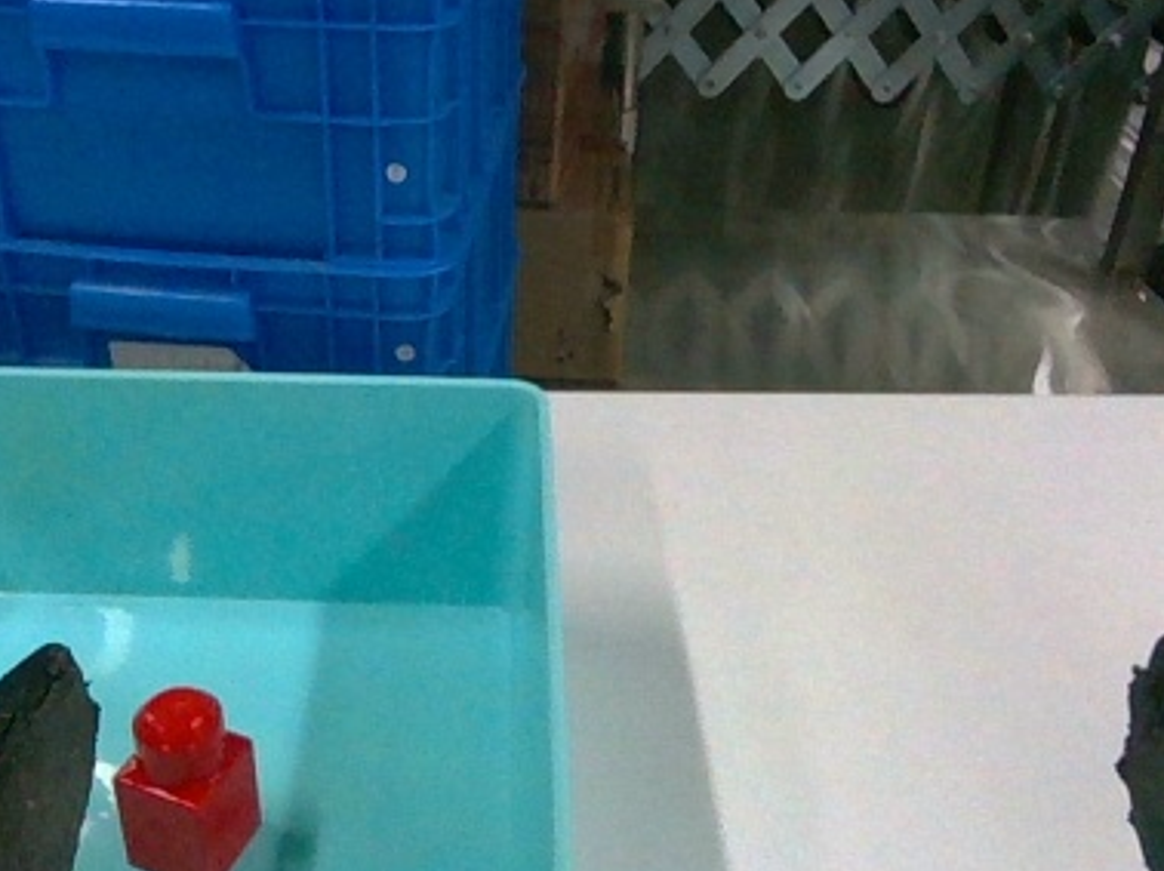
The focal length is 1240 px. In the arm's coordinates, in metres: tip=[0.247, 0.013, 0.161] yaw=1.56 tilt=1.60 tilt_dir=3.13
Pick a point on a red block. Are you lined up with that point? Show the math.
Red block: at (189, 789)
Going straight down, the gripper lands: below the image
Gap right in the image ≈ -0.091 m
Gap up in the image ≈ 0.172 m
Image right, in the arm's axes = (cos(yaw), sin(yaw)) = (cos(1.56), sin(1.56)) = (0.011, 1.000)
Image up, in the arm's axes = (-sin(yaw), cos(yaw)) = (-1.000, 0.011)
Move = gap right × image right + gap up × image up = -0.091 × (0.011, 1.000) + 0.172 × (-1.000, 0.011) = (-0.173, -0.089) m
Goal = tip + move = (0.247, 0.013) + (-0.173, -0.089) = (0.074, -0.076) m
Distance to move = √((-0.173)² + (-0.089)²) = 0.195 m
Lined up (within 0.02 m)? 0.195 ≥ 0.02, so no
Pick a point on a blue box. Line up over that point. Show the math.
Blue box: at (318, 549)
Going straight down, the gripper lands: below the image
Gap right in the image ≈ -0.071 m
Gap up in the image ≈ 0.301 m
Image right, in the arm's axes = (cos(yaw), sin(yaw)) = (cos(1.56), sin(1.56)) = (0.011, 1.000)
Image up, in the arm's axes = (-sin(yaw), cos(yaw)) = (-1.000, 0.011)
Move = gap right × image right + gap up × image up = -0.071 × (0.011, 1.000) + 0.301 × (-1.000, 0.011) = (-0.302, -0.068) m
Goal = tip + move = (0.247, 0.013) + (-0.302, -0.068) = (-0.055, -0.055) m
Distance to move = √((-0.302)² + (-0.068)²) = 0.310 m
Lined up before the move (within 0.02 m)? 0.310 ≥ 0.02, so no
